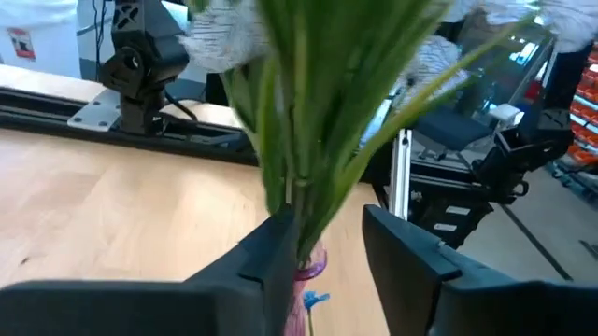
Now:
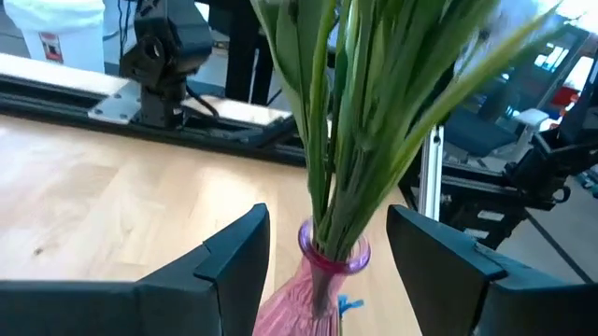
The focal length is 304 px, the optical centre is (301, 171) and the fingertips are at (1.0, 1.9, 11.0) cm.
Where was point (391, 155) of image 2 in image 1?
[333, 182]
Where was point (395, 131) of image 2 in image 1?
[329, 169]
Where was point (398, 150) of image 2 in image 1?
[338, 178]
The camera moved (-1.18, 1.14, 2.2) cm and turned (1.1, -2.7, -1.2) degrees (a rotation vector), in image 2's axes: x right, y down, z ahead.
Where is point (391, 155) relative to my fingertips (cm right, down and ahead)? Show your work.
In image 1: (333, 182)
Lens distortion: small
Without the rotation = (333, 182) rotated by (-1.1, 2.7, 1.2) degrees = (347, 189)
Disparity in x = 347 - 391 = -44 px
Pixels from centre = 347 - 301 = 46 px
Depth = (focal length · move right - pixels from centre · move ahead) / disparity = (304 · (-1.18) - 46 · 2.2) / (-44) = (-358.72 - 101.2) / (-44) = -459.92 / (-44) = 10.5 cm
Right of the camera = (x - centre x) · depth / focal length = (391 - 301) · 10.5 / 304 = 3.1 cm
Down from the camera = (y - centre y) · depth / focal length = (155 - 171) · 10.5 / 304 = -0.6 cm
From the fingertips = (right, down, depth) - fingertips = (3.1, -0.6, 10.5) - (1.0, 1.9, 11.0) = (2.1, -2.5, -0.5) cm
Is that point where the fingertips would close? no
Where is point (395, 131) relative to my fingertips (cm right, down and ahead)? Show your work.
In image 1: (329, 169)
Lens distortion: small
Without the rotation = (329, 169) rotated by (-1.1, 2.7, 1.2) degrees = (343, 176)
Disparity in x = 343 - 395 = -52 px
Pixels from centre = 343 - 301 = 42 px
Depth = (focal length · move right - pixels from centre · move ahead) / disparity = (304 · (-1.18) - 42 · 2.2) / (-52) = (-358.72 - 92.4) / (-52) = -451.12 / (-52) = 8.7 cm
Right of the camera = (x - centre x) · depth / focal length = (395 - 301) · 8.7 / 304 = 2.7 cm
Down from the camera = (y - centre y) · depth / focal length = (131 - 171) · 8.7 / 304 = -1.1 cm
From the fingertips = (right, down, depth) - fingertips = (2.7, -1.1, 8.7) - (1.0, 1.9, 11.0) = (1.7, -3.0, -2.3) cm
Is that point where the fingertips would close? no
